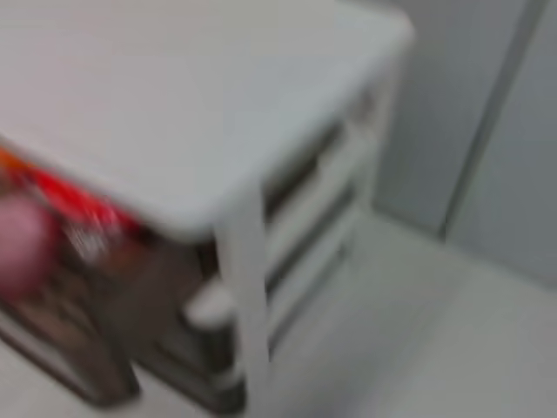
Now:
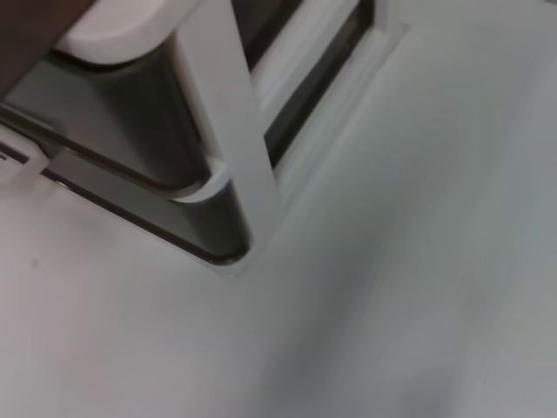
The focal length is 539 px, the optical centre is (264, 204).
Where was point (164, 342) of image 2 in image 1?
out of view
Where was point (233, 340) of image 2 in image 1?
out of view
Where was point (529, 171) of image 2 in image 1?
[434, 351]
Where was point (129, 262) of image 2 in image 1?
[147, 400]
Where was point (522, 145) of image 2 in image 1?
[430, 332]
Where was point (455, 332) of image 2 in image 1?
out of view
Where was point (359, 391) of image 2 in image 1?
out of view
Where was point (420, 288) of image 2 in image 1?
out of view
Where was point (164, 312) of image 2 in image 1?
out of view
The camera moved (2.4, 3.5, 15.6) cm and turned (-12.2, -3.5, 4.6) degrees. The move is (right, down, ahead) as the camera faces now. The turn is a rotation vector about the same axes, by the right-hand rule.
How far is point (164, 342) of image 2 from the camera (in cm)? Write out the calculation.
Same point in image 1: out of view, so can't triangulate
Depth by eye ≈ 31.8 cm
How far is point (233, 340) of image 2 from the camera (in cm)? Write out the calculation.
Same point in image 1: out of view, so can't triangulate
Depth by eye ≈ 31.5 cm
